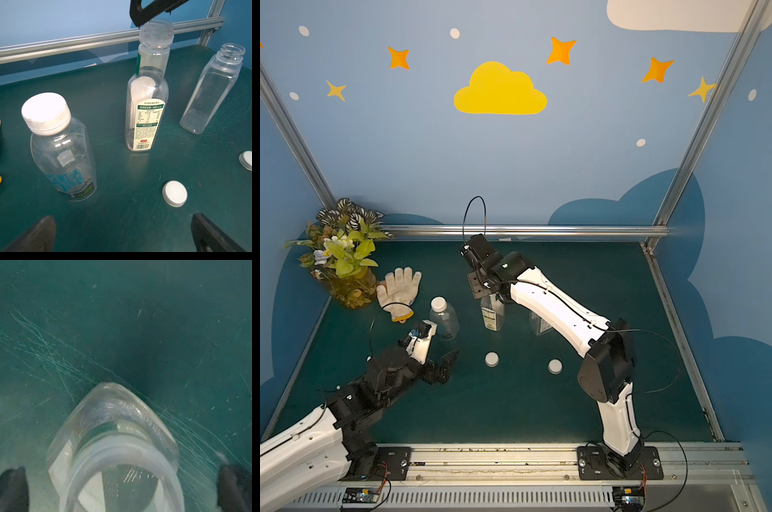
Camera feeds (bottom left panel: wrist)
Operator: the depth at the spot at pixel (78, 342)?
Robot: ~31.0 cm
Operator: Say the depth of the spot at pixel (45, 498).
Robot: ~31.0 cm
Operator: Let me know the depth of the spot at pixel (88, 281).
Robot: ~31.0 cm
Operator: Find the depth of the spot at pixel (240, 270).
Robot: ~32.5 cm
Operator: I'm wondering how far the spot at pixel (45, 498) is from the spot at pixel (42, 374).
Robot: ~9.8 cm
